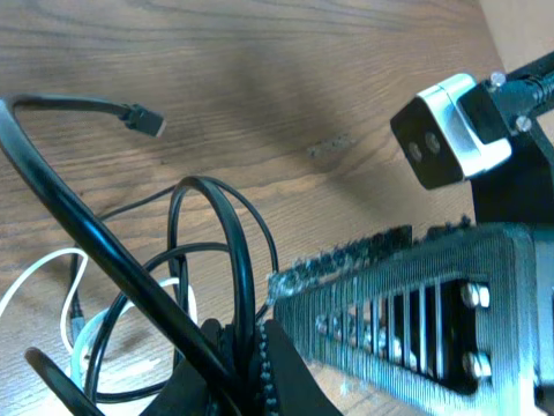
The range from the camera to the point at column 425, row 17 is 65.4 centimetres.
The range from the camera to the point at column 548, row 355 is 11.5 centimetres.
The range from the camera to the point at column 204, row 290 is 35.8 centimetres.
